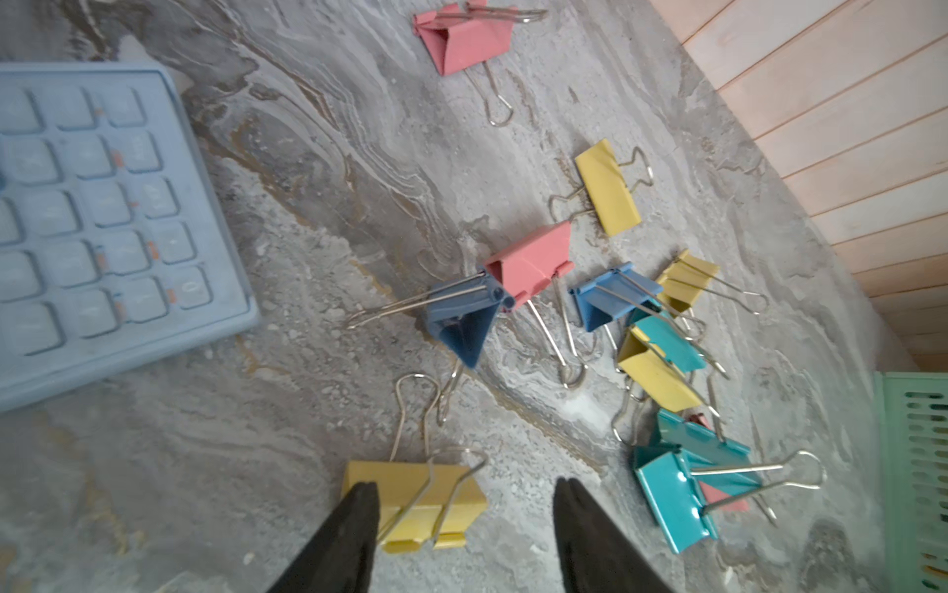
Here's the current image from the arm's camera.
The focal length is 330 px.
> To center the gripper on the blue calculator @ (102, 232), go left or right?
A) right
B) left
B) left
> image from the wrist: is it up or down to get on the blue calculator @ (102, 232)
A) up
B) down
A) up
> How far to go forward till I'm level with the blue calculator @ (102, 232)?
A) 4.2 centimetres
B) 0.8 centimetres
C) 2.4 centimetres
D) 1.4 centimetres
C) 2.4 centimetres
